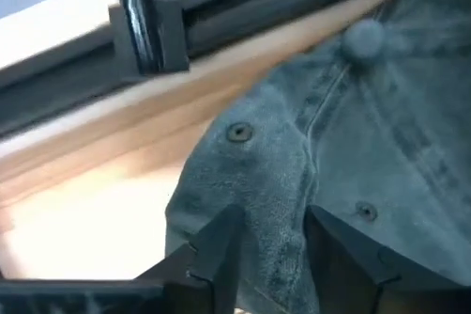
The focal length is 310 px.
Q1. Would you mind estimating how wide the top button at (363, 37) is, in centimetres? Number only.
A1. 1.7

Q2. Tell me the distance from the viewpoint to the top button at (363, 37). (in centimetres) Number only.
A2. 13.0

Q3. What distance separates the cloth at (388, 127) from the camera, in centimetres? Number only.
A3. 13.6

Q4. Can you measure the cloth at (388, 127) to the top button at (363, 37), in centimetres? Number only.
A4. 4.1

